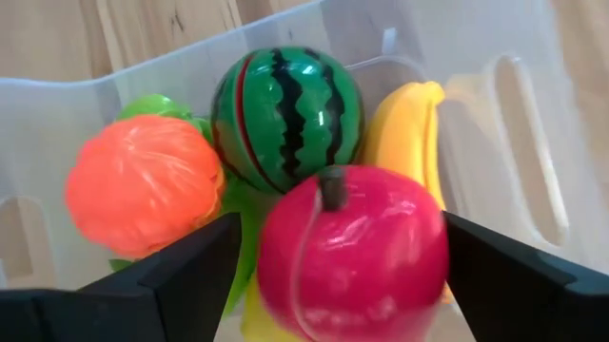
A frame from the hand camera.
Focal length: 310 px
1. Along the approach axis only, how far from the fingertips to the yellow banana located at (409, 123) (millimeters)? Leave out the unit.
12
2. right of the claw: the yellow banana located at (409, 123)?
Yes.
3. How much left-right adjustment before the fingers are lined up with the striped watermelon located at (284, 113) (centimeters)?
left 1.8
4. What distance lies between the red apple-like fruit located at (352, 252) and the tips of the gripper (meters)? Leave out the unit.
0.033
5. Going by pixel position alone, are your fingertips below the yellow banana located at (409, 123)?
Yes.
